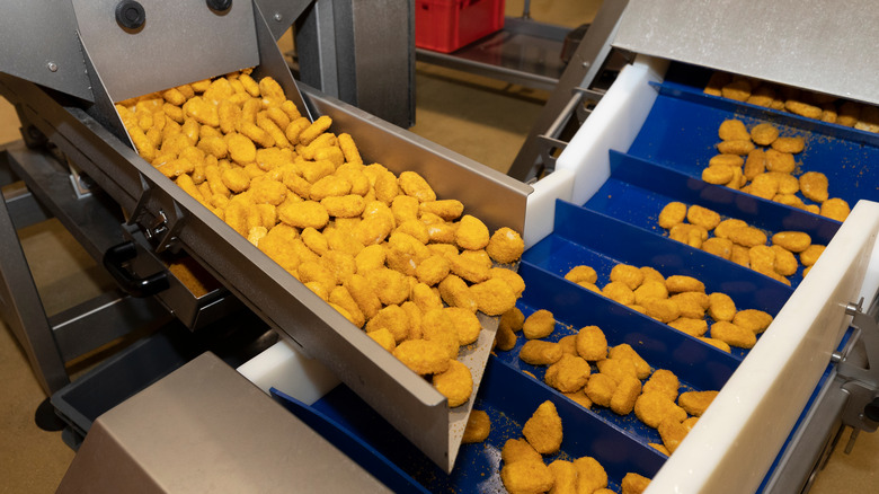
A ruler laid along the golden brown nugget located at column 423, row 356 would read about 5 centimetres.
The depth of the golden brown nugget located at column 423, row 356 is 66 centimetres.
